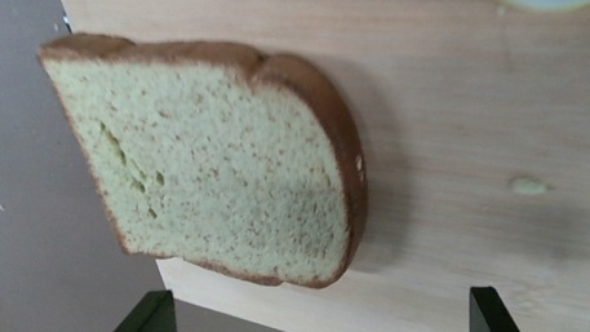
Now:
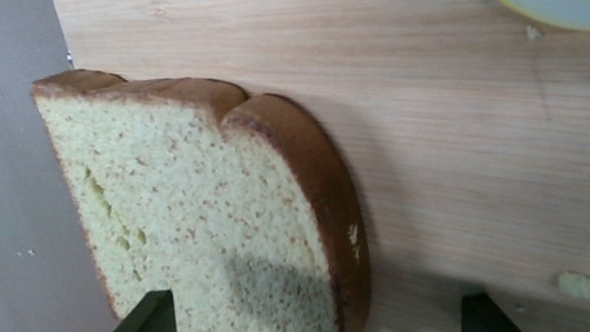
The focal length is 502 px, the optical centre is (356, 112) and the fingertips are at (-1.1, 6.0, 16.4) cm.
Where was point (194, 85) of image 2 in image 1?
[216, 48]
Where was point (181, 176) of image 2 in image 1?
[206, 125]
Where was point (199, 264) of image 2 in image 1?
[220, 197]
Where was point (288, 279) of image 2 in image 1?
[306, 201]
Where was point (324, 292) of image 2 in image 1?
[337, 207]
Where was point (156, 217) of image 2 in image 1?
[178, 161]
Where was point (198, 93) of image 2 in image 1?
[225, 55]
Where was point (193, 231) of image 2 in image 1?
[216, 170]
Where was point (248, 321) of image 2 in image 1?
[266, 238]
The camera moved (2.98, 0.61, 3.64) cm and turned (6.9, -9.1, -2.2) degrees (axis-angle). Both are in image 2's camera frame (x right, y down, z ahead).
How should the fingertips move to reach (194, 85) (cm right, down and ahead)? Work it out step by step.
Match in image 1: (216, 48)
Lens distortion: small
With the camera's turn undone = (216, 48) rotated by (-6.9, 9.1, 2.2) degrees = (301, 106)
Disparity in x = 301 − 194 = 107 px
Pixels from centre = 301 − 356 = -55 px
Depth = (focal length × move right − pixels from centre × move ahead) ÷ disparity = (502 × 2.98 − (-55) × 3.64) ÷ 107 = (1495.96 − (-200.2)) ÷ 107 = 1696.16 ÷ 107 = 15.9 cm
Right of the camera = (x − centre x) × depth ÷ focal length = (194 − 356) × 15.9 ÷ 502 = -5.1 cm
Down from the camera = (y − centre y) × depth ÷ focal length = (85 − 112) × 15.9 ÷ 502 = -0.9 cm
Offset = (right, down, depth) − fingertips = (-5.1, -0.9, 15.9) − (-1.1, 6.0, 16.4) = (-4.0, -6.9, -0.5) cm
Between the fingers? no
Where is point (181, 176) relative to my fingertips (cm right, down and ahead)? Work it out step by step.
Match in image 1: (206, 125)
Lens distortion: small
With the camera's turn undone = (206, 125) rotated by (-6.9, 9.1, 2.2) degrees = (287, 180)
Disparity in x = 287 − 181 = 106 px
Pixels from centre = 287 − 356 = -69 px
Depth = (focal length × move right − pixels from centre × move ahead) ÷ disparity = (502 × 2.98 − (-69) × 3.64) ÷ 106 = (1495.96 − (-251.16)) ÷ 106 = 1747.12 ÷ 106 = 16.5 cm
Right of the camera = (x − centre x) × depth ÷ focal length = (181 − 356) × 16.5 ÷ 502 = -5.8 cm
Down from the camera = (y − centre y) × depth ÷ focal length = (176 − 112) × 16.5 ÷ 502 = 2.1 cm
Offset = (right, down, depth) − fingertips = (-5.8, 2.1, 16.5) − (-1.1, 6.0, 16.4) = (-4.7, -3.9, 0.1) cm
Between the fingers? no
